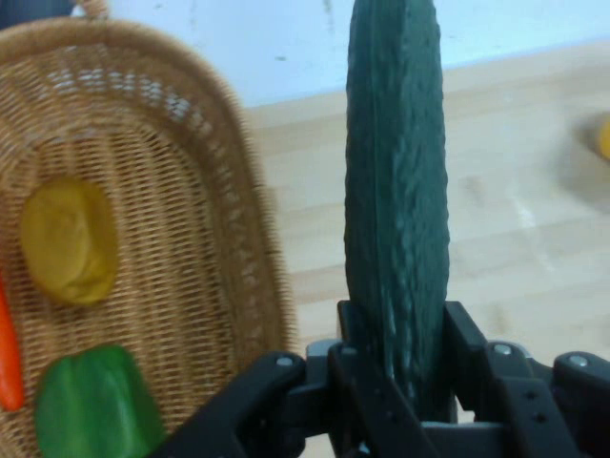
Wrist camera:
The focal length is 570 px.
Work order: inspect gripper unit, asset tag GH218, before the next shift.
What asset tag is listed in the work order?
The asset tag listed is GH218.
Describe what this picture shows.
A black gripper holds a long dark green cucumber over a pale wooden surface, beside a basket with a green pepper, a yellow item and an orange-red item in it.
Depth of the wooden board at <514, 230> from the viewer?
42.6cm from the camera.
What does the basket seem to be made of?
It seems to be made of woven wicker.
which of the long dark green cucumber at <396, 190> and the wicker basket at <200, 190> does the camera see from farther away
It would be the wicker basket.
